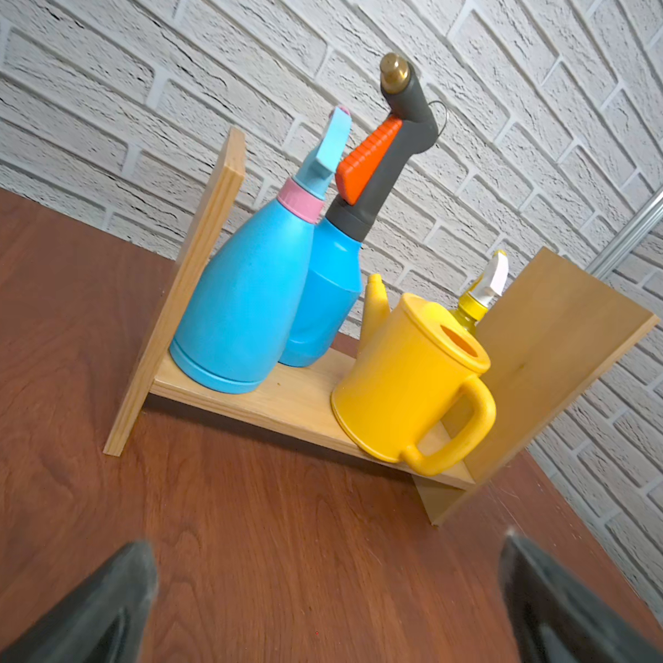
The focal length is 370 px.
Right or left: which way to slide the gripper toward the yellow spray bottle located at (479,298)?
right

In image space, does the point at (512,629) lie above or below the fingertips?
below

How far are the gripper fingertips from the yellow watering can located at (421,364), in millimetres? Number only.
225

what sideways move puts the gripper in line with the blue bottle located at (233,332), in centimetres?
left by 6.9

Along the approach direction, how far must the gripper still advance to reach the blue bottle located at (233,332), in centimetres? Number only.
17.9

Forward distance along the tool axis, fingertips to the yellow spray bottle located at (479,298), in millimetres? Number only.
324

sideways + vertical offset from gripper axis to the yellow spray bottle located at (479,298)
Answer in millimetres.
right by 166, down by 57

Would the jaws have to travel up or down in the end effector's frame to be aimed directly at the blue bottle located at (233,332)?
down

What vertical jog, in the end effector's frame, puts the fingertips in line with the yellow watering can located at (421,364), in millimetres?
down by 66

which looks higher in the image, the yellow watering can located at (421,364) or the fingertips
the yellow watering can located at (421,364)

